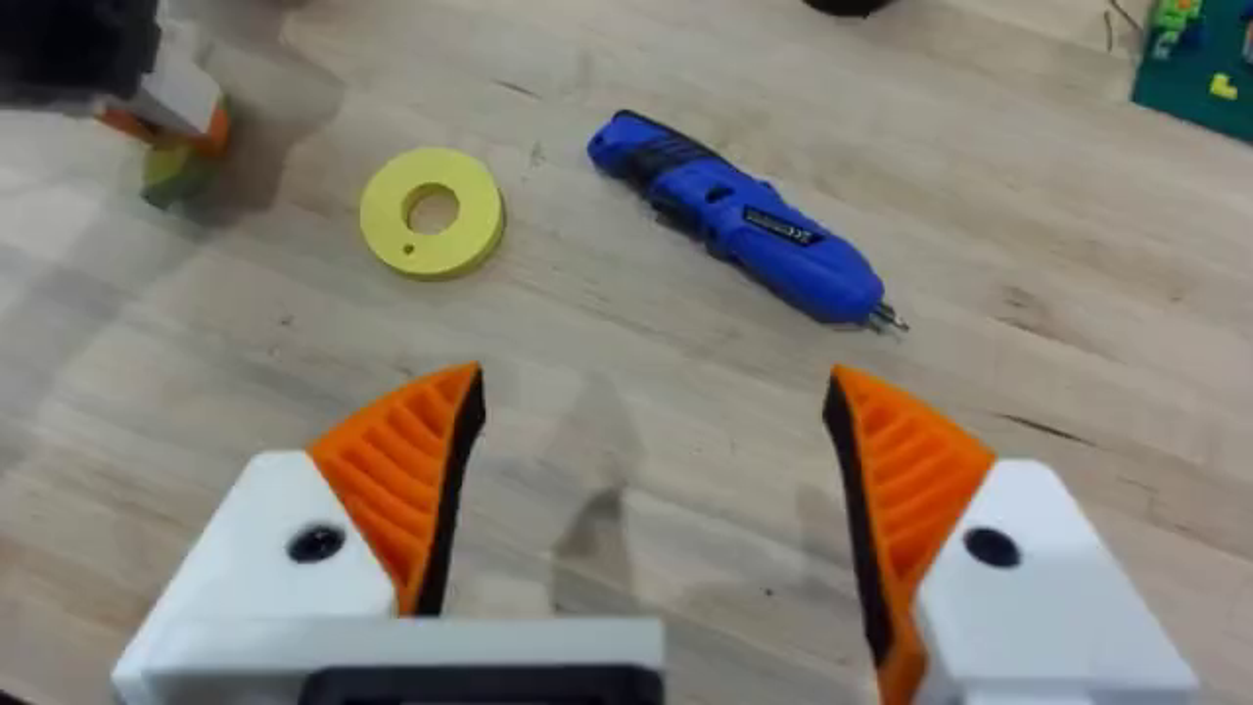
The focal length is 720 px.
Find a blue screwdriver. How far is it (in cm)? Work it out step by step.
Pixel: (725, 206)
Opposite edges: (611, 122), (884, 326)
Span in the image = sqrt((884 - 611)^2 + (326 - 122)^2) = 341 px
Real span: about 21.3 cm
Distance from the camera = focal length * real span / span in the image = 720 * 21.3 / 341 = 45.0 cm
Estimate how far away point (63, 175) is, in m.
0.474
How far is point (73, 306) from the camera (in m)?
0.448
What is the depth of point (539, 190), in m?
0.473
